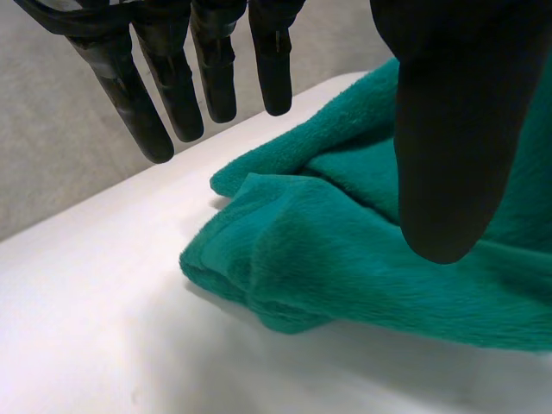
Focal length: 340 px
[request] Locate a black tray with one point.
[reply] I can't tell, because I don't see any black tray.
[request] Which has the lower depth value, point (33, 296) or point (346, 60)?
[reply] point (33, 296)
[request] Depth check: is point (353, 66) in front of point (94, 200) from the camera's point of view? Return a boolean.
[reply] false
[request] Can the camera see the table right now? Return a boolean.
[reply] true
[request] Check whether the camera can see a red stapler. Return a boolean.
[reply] false
